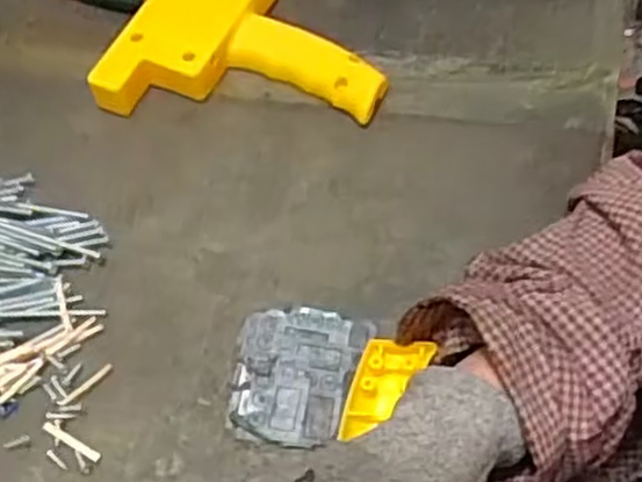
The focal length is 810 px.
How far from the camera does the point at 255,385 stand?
0.403 metres

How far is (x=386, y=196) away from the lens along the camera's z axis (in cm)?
45.6

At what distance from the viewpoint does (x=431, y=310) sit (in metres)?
0.354

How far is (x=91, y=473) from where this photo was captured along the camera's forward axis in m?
0.386

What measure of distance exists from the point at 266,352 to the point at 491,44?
241mm

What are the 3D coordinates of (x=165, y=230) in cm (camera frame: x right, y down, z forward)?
(-8.7, -0.5, 45.8)

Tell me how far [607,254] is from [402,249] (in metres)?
0.112

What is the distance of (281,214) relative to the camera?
45.9cm

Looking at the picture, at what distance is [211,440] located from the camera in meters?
0.394

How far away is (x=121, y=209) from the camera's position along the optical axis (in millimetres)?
465

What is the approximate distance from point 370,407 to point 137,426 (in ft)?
0.387

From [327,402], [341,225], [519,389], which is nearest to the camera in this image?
[519,389]

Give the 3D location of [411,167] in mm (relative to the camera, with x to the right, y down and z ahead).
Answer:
(51, -40, 467)

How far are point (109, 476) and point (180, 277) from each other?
11.5cm

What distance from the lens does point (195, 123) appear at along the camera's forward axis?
0.495 metres

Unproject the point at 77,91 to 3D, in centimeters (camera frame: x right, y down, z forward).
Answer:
(-14.9, -9.0, 51.0)

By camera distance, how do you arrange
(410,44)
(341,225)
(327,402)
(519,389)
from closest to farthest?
(519,389), (327,402), (341,225), (410,44)

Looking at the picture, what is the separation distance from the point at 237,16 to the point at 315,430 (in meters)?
0.260

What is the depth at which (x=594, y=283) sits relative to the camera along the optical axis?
0.354 metres

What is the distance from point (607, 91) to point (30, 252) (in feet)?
1.117

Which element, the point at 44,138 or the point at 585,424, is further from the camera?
the point at 44,138

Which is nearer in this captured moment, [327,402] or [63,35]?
[327,402]
